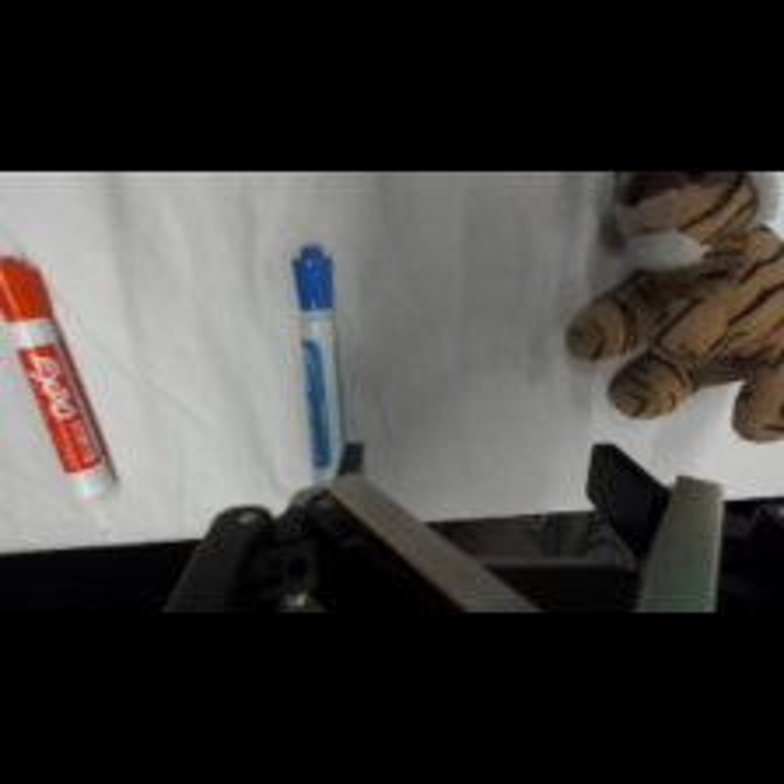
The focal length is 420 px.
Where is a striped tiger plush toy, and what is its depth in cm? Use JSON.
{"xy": [705, 299], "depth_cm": 17.4}
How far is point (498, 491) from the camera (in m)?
0.259
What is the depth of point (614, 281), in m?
0.227
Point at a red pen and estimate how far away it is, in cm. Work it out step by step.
Pixel: (50, 376)
Opposite edges: (8, 261), (94, 495)
Apparent size = sqrt((94 - 8)^2 + (495 - 261)^2) = 249 px
True size ≈ 12.2 cm
Distance from the camera = focal length * true size / apparent size = 420 * 12.2 / 249 = 20.6 cm
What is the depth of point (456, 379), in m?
0.236
